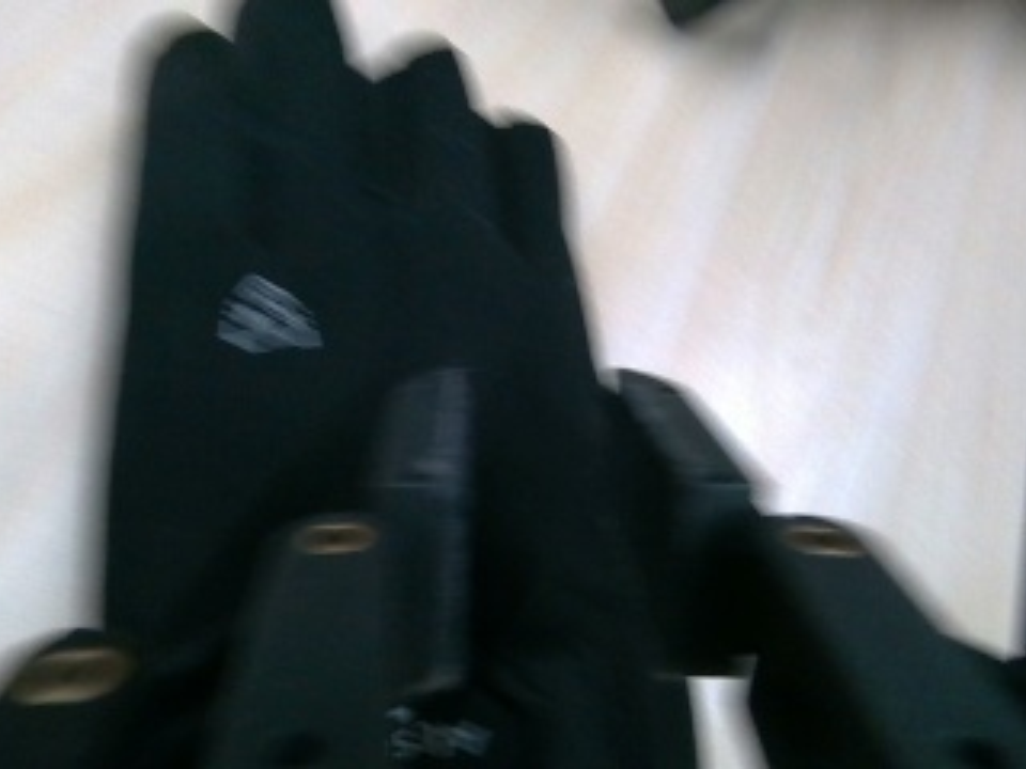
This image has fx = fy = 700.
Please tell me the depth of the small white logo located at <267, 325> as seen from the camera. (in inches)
Around 6.2 in.
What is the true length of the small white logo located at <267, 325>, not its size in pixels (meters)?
Approximately 0.024 m.
